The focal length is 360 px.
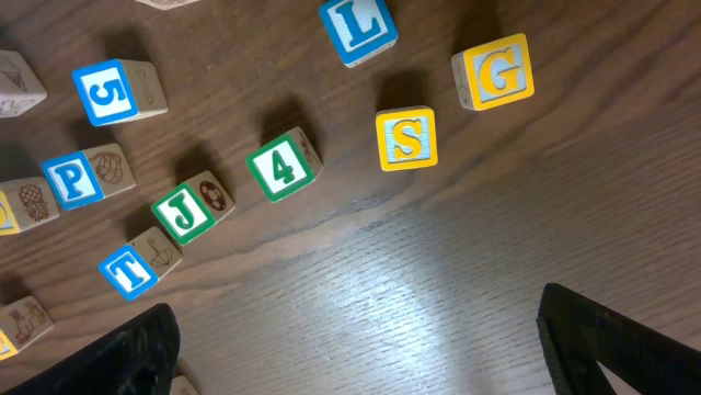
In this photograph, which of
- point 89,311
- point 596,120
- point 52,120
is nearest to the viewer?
point 596,120

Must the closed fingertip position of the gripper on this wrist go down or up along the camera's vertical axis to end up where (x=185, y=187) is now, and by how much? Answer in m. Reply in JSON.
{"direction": "up", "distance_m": 0.040}

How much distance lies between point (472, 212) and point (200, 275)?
0.192 metres

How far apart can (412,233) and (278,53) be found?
0.138 m

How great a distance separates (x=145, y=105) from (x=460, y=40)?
180 millimetres

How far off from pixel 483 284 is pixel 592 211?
0.081 m

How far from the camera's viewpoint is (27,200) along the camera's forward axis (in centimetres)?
22.6

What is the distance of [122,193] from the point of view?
0.240 metres

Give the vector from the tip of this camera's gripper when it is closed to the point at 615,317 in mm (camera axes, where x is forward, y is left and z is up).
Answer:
(-22, -55, 10)

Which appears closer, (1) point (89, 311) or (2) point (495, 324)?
(2) point (495, 324)

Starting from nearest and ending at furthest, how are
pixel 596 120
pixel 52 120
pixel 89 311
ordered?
pixel 596 120, pixel 52 120, pixel 89 311

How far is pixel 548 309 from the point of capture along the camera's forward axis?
0.297 ft

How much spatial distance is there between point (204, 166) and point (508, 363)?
25.3 centimetres

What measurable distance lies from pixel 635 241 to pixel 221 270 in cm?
27.3

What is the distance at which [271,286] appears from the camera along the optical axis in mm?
252

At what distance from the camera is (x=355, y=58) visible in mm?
176

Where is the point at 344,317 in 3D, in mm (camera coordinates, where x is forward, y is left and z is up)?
(254, 2, -87)

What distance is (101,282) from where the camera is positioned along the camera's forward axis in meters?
0.261

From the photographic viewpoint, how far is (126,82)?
188 mm

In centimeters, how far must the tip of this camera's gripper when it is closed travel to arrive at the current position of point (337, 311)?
16.5

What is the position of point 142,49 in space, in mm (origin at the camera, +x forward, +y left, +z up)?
(212, 123, 88)

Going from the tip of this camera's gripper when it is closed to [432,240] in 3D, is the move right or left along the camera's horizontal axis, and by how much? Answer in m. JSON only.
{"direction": "right", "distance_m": 0.056}

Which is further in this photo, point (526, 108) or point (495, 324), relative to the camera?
point (495, 324)

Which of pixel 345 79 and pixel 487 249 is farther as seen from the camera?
pixel 487 249

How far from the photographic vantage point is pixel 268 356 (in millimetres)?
269

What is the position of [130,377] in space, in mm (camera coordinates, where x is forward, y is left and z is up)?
(77, 47, -40)

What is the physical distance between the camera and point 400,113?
18.2 centimetres
